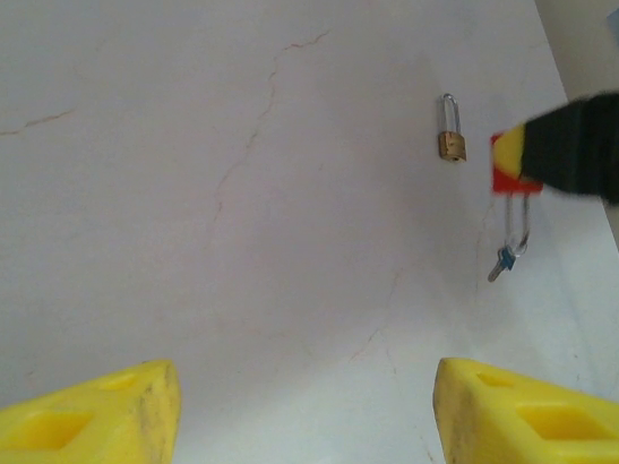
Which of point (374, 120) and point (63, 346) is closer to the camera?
point (63, 346)

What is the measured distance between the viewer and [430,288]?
1.307 feet

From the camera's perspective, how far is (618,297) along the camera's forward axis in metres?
0.587

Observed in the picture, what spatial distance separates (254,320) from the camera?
0.300 meters

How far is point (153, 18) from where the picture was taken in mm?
300

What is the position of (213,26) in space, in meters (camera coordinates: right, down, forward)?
(-0.072, -0.154, 0.325)

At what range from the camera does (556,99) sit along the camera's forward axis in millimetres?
603

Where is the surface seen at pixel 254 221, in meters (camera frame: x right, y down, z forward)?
(-0.039, -0.008, 0.314)

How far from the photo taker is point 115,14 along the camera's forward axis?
0.938 feet

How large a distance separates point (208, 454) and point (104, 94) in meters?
0.230

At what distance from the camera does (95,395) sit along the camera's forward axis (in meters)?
0.075

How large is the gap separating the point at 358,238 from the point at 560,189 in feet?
0.489

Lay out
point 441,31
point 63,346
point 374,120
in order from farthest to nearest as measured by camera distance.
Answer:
point 441,31 → point 374,120 → point 63,346

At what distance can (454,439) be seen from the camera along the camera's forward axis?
0.086 metres

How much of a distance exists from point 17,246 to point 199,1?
214mm

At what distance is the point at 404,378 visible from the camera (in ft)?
1.188

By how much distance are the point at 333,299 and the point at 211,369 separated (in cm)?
10.5

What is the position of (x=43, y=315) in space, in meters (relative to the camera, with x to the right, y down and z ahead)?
(-0.142, 0.044, 0.234)

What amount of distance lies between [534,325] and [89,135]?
0.453 meters

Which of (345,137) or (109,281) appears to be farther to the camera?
(345,137)

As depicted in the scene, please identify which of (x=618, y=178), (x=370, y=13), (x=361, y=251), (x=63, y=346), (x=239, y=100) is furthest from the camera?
(x=370, y=13)

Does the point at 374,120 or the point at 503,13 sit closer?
the point at 374,120

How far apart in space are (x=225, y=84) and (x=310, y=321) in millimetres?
184
